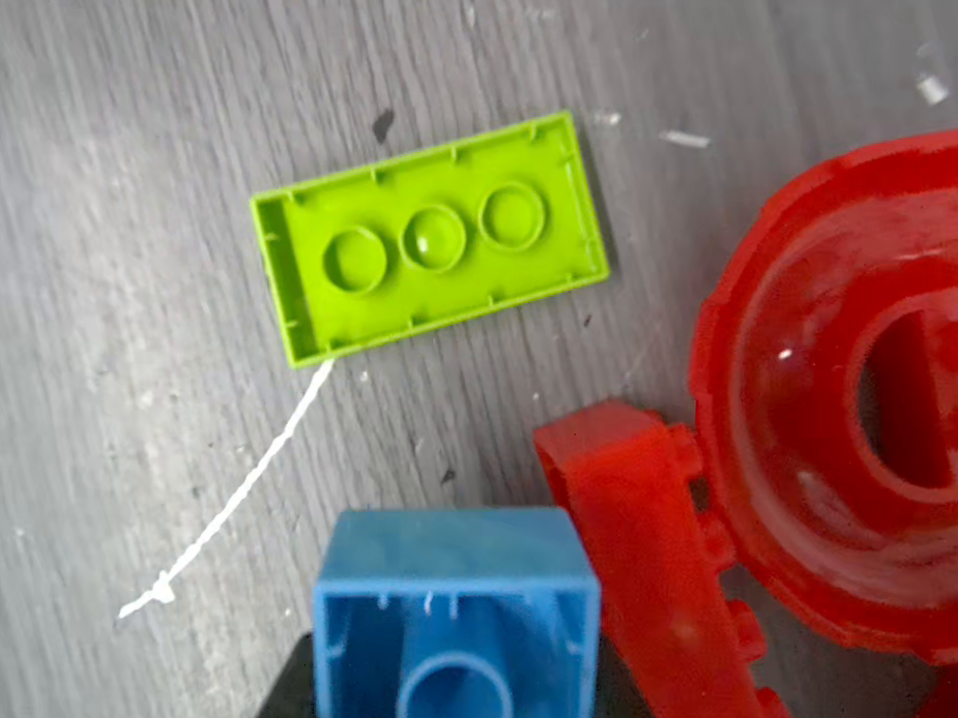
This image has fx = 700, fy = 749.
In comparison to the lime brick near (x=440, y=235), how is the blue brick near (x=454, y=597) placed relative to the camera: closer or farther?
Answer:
closer
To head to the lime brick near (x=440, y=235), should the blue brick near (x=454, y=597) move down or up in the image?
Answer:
up
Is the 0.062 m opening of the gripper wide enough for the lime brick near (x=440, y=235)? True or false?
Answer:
true
